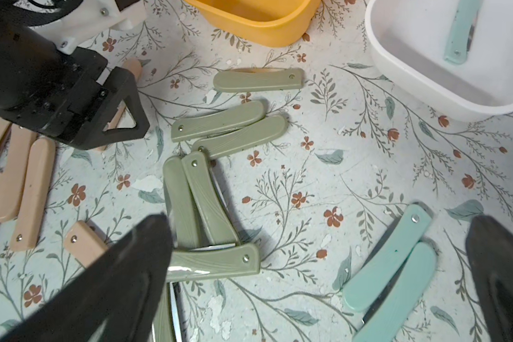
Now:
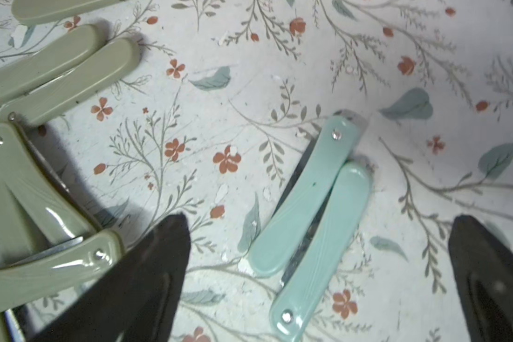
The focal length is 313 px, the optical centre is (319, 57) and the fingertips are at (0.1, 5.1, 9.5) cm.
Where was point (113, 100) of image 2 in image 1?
[263, 154]
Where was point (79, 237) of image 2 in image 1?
[232, 244]
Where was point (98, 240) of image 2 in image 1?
[246, 249]
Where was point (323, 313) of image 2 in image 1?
out of view
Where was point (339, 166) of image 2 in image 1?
[414, 243]
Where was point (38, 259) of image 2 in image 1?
[205, 251]
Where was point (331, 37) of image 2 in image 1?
[415, 147]
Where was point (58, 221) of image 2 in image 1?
[219, 229]
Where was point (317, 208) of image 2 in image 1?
[394, 270]
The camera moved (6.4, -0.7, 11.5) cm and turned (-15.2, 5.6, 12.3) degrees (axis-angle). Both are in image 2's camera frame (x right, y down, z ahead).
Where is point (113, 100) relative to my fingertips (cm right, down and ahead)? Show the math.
Match in image 1: (263, 154)
Lens distortion: small
With the camera's turn undone = (263, 154) rotated by (15.2, -5.6, -12.3) degrees = (247, 82)
Parallax in x = 247 - 113 = 134 px
Pixels from centre = 247 - 319 = -72 px
Depth = (focal length * move right - pixels from centre * move ahead) / parallax = (313 * 6.4 - (-72) * 11.5) / 134 = (2003.2 - (-828)) / 134 = 2831.2 / 134 = 21.1 cm
Right of the camera = (x - centre x) * depth / focal length = (113 - 319) * 21.1 / 313 = -13.9 cm
Down from the camera = (y - centre y) * depth / focal length = (100 - 57) * 21.1 / 313 = 2.9 cm
Offset = (right, down, depth) - fingertips = (-13.9, 2.9, 21.1) - (0.1, 5.1, 9.5) = (-14.0, -2.2, 11.6) cm
Between the fingers? no
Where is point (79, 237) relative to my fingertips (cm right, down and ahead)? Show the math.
Match in image 1: (232, 244)
Lens distortion: small
With the camera's turn undone = (232, 244) rotated by (15.2, -5.6, -12.3) degrees = (241, 164)
Parallax in x = 241 - 79 = 162 px
Pixels from centre = 241 - 319 = -78 px
Depth = (focal length * move right - pixels from centre * move ahead) / parallax = (313 * 6.4 - (-78) * 11.5) / 162 = (2003.2 - (-897)) / 162 = 2900.2 / 162 = 17.9 cm
Right of the camera ≈ -13.7 cm
Down from the camera ≈ 9.7 cm
Offset = (right, down, depth) - fingertips = (-13.7, 9.7, 17.9) - (0.1, 5.1, 9.5) = (-13.8, 4.6, 8.4) cm
Between the fingers? no
